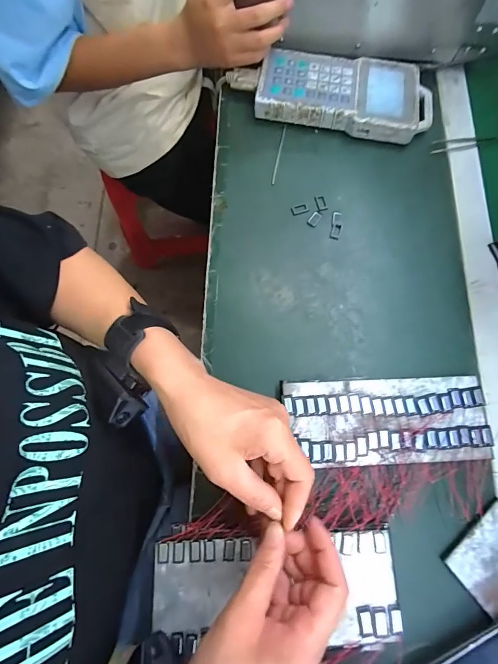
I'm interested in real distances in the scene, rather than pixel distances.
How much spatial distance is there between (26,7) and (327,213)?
0.425 metres

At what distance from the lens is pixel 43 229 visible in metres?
0.326

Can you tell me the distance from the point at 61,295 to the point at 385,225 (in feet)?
1.180

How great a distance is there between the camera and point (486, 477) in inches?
13.55

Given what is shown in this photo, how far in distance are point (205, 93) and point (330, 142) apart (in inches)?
14.43

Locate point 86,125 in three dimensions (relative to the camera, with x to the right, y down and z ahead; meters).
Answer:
(-0.279, -0.365, 0.609)

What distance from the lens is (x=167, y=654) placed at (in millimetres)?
280

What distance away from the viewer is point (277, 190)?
1.390 feet

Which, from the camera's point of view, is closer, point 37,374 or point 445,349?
point 37,374

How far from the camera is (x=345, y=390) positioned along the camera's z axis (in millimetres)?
359

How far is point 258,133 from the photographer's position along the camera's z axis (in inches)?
17.14

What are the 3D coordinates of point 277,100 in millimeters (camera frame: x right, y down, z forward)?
(37, -288, 410)

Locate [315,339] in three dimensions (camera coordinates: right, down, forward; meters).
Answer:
(0.076, 0.004, 0.388)

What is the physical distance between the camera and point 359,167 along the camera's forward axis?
42.5 cm

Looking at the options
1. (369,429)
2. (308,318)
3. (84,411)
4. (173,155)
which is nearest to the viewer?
(84,411)

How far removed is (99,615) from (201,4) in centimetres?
60.3

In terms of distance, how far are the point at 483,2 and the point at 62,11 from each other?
1.652ft

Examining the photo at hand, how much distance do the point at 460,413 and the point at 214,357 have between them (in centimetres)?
25.6

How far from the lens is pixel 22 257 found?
11.57 inches

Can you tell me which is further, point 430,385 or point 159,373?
point 430,385

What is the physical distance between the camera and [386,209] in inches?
16.28

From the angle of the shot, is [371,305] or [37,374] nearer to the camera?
[37,374]

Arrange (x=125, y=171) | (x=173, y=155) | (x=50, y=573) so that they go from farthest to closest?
(x=173, y=155), (x=125, y=171), (x=50, y=573)
